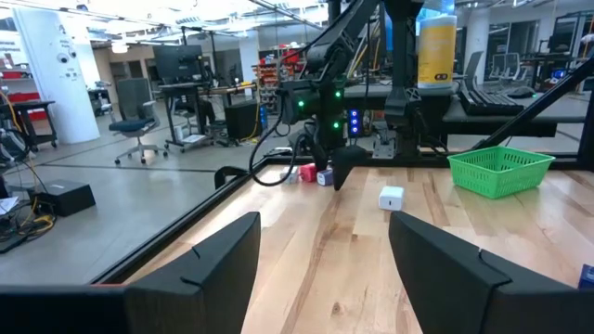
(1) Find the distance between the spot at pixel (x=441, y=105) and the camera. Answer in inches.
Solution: About 38.5 inches from the camera.
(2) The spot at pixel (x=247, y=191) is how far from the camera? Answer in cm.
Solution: Estimated at 65.4 centimetres.
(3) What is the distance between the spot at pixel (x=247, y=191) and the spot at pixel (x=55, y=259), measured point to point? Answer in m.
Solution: That's roughly 2.107 metres.
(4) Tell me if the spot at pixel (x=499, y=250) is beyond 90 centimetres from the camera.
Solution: no
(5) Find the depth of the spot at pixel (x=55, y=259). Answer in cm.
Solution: It's 199.6 centimetres away.
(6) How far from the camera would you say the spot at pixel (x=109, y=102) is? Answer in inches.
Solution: 206.2 inches or so.
